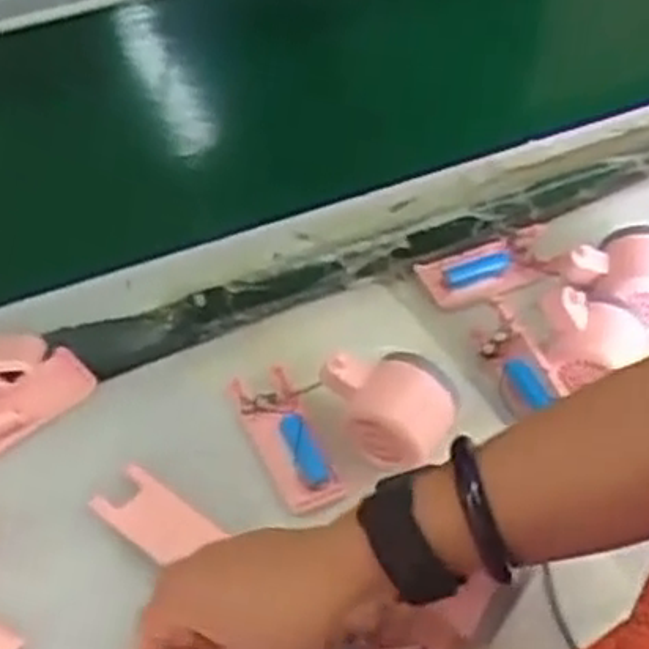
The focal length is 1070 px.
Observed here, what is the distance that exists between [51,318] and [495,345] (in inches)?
11.84

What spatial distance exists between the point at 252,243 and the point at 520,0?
644mm

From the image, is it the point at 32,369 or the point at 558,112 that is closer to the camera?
the point at 32,369

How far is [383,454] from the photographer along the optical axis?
63.6 cm

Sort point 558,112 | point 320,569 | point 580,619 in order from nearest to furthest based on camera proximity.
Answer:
point 320,569 → point 580,619 → point 558,112

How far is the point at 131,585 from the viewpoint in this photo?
1.950 ft

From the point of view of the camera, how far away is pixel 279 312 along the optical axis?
2.399ft

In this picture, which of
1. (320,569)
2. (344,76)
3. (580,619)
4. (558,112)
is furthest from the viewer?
(558,112)

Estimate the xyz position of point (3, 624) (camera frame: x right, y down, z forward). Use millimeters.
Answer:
(-178, 167, 578)

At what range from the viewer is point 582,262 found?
737 mm

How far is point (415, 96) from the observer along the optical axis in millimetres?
1338

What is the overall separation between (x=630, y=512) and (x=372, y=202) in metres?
0.40

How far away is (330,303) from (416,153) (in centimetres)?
73.9

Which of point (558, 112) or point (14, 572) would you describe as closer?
point (14, 572)

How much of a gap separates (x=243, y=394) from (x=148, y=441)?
0.217 ft

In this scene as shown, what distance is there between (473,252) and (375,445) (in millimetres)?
204

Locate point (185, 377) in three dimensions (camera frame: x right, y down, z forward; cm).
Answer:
(-8.9, 3.4, 67.6)

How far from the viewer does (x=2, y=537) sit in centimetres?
60.9

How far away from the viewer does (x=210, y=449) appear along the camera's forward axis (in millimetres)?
651

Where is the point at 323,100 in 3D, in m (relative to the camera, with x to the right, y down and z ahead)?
(-0.002, -0.258, 1.249)

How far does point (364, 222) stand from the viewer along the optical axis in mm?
797

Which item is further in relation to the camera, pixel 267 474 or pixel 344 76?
pixel 344 76

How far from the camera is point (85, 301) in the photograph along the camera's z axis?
0.76 meters
